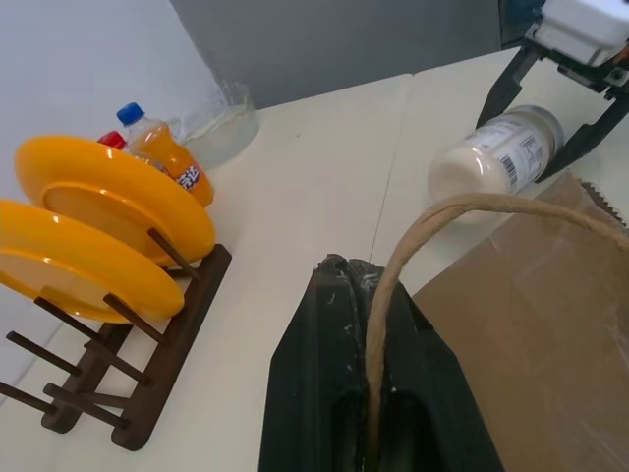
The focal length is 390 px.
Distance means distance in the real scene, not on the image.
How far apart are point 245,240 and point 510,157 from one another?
0.961 ft

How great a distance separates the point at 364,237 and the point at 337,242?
0.028 m

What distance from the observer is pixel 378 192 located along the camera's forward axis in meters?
0.420

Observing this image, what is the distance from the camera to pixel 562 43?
0.244 meters

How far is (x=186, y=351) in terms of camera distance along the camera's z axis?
362mm

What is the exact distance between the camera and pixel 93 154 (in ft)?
0.973

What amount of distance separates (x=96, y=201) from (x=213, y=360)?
0.562 ft

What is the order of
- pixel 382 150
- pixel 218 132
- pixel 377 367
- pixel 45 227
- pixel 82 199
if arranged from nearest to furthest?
1. pixel 377 367
2. pixel 45 227
3. pixel 82 199
4. pixel 382 150
5. pixel 218 132

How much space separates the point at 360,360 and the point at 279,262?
34.8 centimetres

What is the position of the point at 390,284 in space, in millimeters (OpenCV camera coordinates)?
(14, 8, 71)

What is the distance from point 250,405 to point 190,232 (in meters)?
0.162

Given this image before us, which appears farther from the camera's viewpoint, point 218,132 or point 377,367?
point 218,132

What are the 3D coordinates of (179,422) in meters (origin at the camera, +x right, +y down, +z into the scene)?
(-0.111, 0.150, 0.318)

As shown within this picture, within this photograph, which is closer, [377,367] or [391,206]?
[377,367]

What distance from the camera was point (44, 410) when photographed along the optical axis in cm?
35.4

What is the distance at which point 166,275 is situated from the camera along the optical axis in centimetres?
31.4

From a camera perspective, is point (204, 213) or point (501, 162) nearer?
point (501, 162)

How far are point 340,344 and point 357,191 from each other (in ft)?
1.260

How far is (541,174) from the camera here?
0.296 m

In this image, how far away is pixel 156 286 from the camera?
31.2 cm

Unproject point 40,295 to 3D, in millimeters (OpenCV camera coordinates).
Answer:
(-257, 53, 363)

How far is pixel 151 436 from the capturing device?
32.0 cm

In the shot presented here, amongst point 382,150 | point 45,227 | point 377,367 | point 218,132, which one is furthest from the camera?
point 218,132
